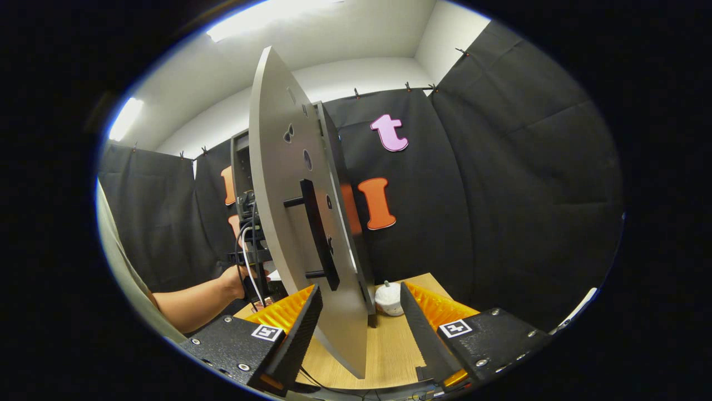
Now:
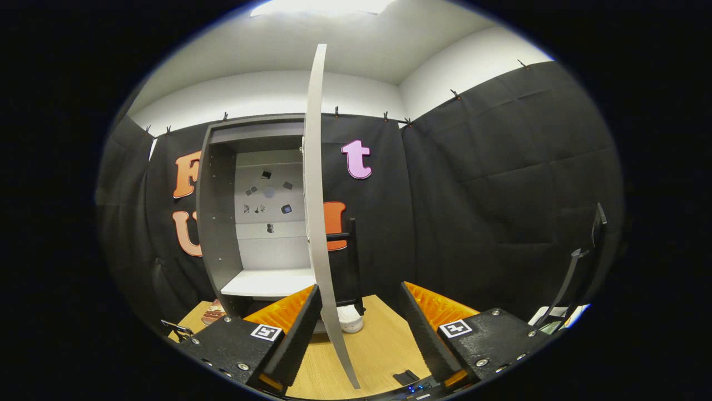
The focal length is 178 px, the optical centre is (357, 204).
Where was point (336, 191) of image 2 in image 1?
[376, 168]
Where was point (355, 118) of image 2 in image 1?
[377, 94]
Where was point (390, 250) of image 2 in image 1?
[443, 223]
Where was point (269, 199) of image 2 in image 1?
hidden
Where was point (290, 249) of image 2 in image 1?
hidden
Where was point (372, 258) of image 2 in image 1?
[425, 233]
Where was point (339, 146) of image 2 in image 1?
[367, 124]
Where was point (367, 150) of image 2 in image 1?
[398, 122]
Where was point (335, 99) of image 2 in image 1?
[352, 82]
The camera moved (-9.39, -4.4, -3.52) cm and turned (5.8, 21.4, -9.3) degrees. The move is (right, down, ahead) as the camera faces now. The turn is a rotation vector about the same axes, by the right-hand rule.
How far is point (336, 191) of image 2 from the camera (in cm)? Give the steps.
Match in image 1: (376, 168)
Lens distortion: small
Corrected for the turn = (376, 168) rotated by (-5.8, -21.4, 9.3) degrees = (313, 184)
Parallax in x = 313 - 336 = -23 px
Pixels from centre = 313 - 357 = -44 px
Depth = (focal length * move right - pixels from centre * move ahead) / parallax = (178 * (-9.39) - (-44) * (-3.52)) / (-23) = (-1671.42 - 154.88) / (-23) = -1826.3 / (-23) = 79.4 cm
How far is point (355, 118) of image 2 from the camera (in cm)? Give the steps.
Match in image 1: (377, 94)
Lens distortion: too large to triangulate
Depth by eye ≈ 88.7 cm
